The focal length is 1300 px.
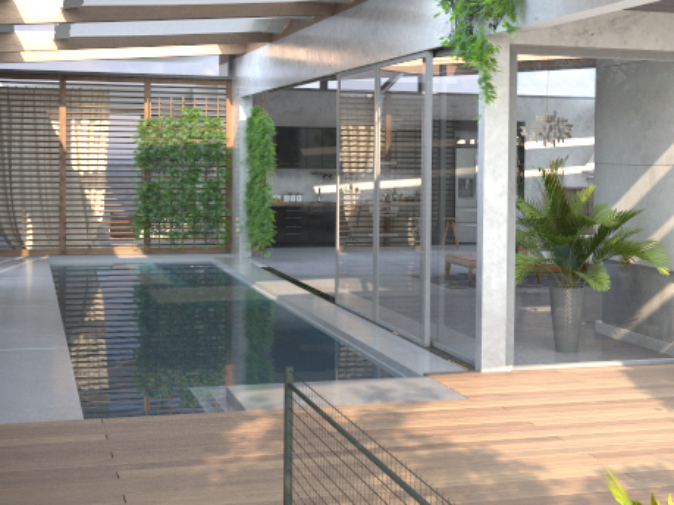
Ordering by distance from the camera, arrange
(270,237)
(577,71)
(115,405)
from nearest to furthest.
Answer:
(115,405)
(577,71)
(270,237)

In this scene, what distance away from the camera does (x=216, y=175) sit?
1001 inches

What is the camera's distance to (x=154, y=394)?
1014 cm

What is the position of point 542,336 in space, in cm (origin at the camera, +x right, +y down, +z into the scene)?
(169, 70, 1065)

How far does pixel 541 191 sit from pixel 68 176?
13926mm

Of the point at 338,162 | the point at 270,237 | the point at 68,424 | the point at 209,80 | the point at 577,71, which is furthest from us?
the point at 209,80

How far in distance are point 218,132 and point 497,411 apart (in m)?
15.1

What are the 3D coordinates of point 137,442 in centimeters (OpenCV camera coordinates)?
(-118, 113, 805)

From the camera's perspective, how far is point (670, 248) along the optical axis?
427 inches

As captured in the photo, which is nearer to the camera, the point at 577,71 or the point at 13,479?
the point at 13,479

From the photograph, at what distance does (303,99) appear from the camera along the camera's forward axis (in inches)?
1001

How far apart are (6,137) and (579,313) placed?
14793 mm

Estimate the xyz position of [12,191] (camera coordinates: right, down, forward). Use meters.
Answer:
(-5.52, -1.06, 23.19)

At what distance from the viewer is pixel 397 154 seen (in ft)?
42.4

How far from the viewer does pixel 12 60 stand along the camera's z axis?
2124 cm

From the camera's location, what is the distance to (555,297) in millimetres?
10647

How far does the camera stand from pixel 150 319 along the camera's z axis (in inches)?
578

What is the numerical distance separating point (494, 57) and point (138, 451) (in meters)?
4.21

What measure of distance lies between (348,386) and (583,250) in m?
2.33

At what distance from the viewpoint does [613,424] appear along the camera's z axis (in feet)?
27.5

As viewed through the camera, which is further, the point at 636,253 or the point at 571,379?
the point at 636,253

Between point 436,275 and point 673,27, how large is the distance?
123 inches

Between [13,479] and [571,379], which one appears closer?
[13,479]
